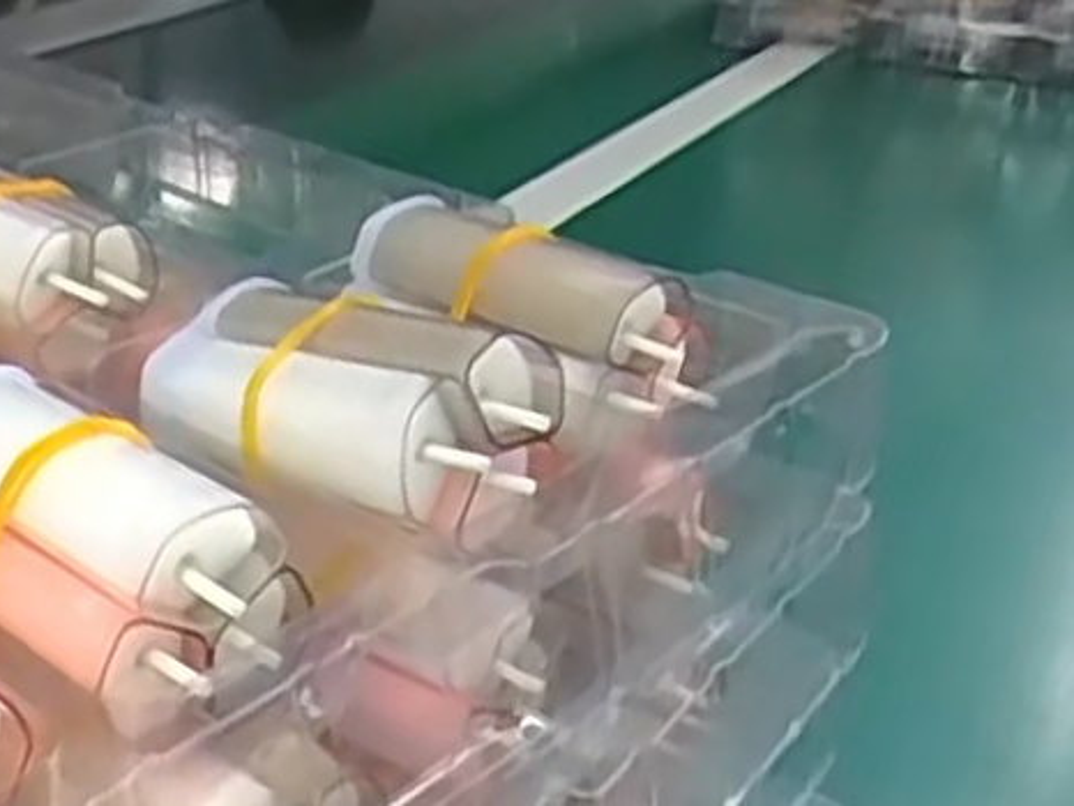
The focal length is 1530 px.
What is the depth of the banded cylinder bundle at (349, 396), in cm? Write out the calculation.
Edge pixels: (144, 363), (535, 487)
Real size ≈ 6.4 cm
Apparent size = √((535 − 144)² + (487 − 363)²) = 410 px
Distance = focal length × real size ÷ apparent size = 1530 × 6.4 ÷ 410 = 23.9 cm
